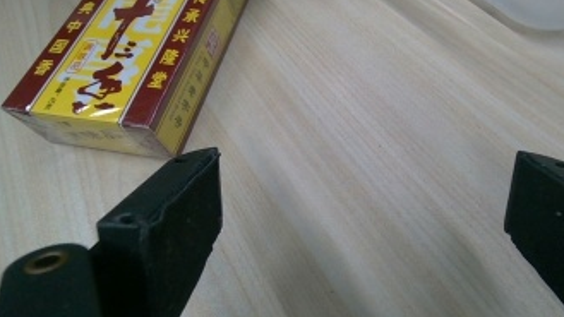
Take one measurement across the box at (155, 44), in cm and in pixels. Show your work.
Real size ≈ 6.0 cm
Edge pixels: (75, 10), (215, 70)
Size in the image = sqrt((215 - 75)^2 + (70 - 10)^2) = 152 px
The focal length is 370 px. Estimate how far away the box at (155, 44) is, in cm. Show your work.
Distance from the camera = focal length * real size / size in the image = 370 * 6.0 / 152 = 14.6 cm
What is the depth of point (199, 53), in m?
0.14
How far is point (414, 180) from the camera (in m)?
0.13
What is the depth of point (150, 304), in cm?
5.8
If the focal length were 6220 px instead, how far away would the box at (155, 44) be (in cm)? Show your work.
Distance from the camera = focal length * real size / size in the image = 6220 * 6.0 / 152 = 245.5 cm
